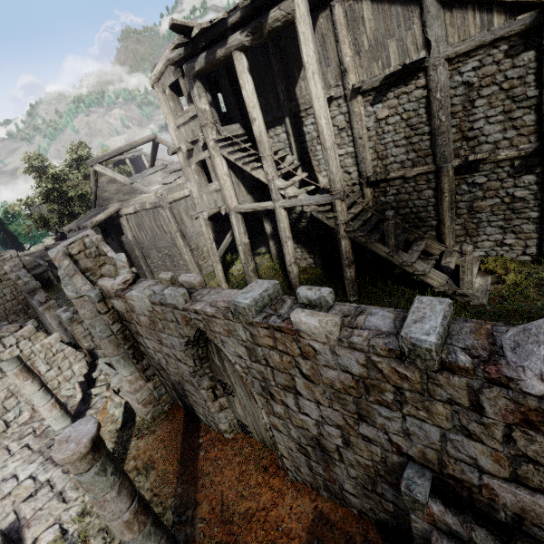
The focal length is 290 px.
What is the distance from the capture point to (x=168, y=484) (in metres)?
6.94

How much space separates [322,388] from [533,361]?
2.40 m

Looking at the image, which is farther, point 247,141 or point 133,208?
point 133,208

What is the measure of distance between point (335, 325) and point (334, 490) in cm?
381

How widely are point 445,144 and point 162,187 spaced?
13.8 m

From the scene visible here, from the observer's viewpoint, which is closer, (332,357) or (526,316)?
(332,357)

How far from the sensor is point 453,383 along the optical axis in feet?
9.30

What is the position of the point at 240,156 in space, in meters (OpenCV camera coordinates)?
(-1.14, -4.15, 10.46)

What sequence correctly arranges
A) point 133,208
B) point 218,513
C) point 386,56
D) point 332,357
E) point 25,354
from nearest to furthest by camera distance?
point 332,357
point 218,513
point 386,56
point 25,354
point 133,208

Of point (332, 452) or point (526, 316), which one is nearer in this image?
point (332, 452)

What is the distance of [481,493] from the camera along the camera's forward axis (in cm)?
324

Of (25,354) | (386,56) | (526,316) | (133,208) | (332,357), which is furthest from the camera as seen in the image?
(133,208)

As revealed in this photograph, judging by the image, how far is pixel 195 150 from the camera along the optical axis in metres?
11.9

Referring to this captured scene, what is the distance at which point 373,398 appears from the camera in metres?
3.62

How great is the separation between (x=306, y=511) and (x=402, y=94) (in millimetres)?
11025

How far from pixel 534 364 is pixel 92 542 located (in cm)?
906

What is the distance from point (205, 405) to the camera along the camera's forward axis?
24.1 feet

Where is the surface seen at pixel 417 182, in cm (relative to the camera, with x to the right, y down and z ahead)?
(480, -295, 975)

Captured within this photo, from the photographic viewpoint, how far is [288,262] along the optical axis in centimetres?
1148

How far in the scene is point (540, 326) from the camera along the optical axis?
8.18ft

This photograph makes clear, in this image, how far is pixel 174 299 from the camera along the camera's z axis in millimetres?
5558

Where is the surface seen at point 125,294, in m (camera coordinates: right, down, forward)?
(-3.54, 0.54, 6.90)

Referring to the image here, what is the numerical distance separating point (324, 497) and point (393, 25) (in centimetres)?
1187
